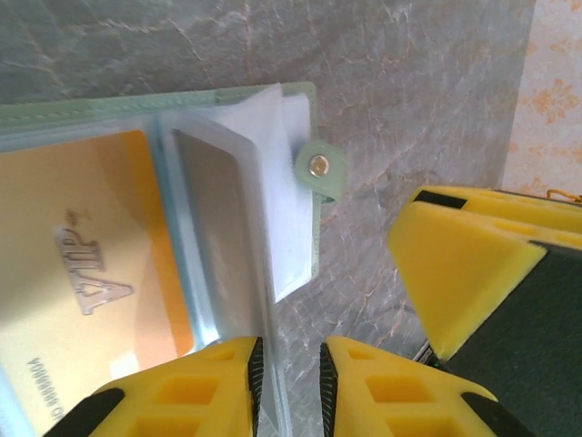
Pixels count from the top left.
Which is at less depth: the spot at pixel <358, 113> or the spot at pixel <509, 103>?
spot at pixel <358, 113>
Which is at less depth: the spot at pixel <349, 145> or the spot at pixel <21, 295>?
spot at pixel <21, 295>
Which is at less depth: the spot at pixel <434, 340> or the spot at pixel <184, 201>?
spot at pixel <434, 340>
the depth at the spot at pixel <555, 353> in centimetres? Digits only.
7.7
